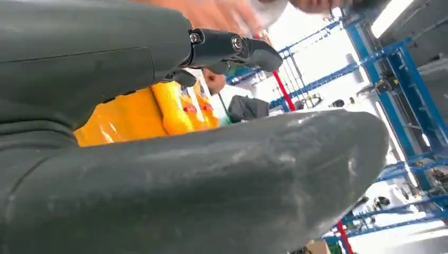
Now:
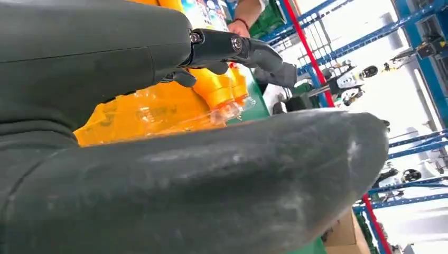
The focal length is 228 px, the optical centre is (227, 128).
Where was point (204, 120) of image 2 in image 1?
hidden
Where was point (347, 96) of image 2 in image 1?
hidden
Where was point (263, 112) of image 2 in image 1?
hidden
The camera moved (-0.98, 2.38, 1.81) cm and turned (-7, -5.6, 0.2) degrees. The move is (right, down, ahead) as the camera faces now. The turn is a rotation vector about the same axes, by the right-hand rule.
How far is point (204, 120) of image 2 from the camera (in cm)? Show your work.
In image 1: hidden, so can't triangulate
Depth ≈ 43.7 cm
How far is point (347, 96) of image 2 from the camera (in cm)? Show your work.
In image 1: hidden, so can't triangulate
Depth ≈ 372.8 cm
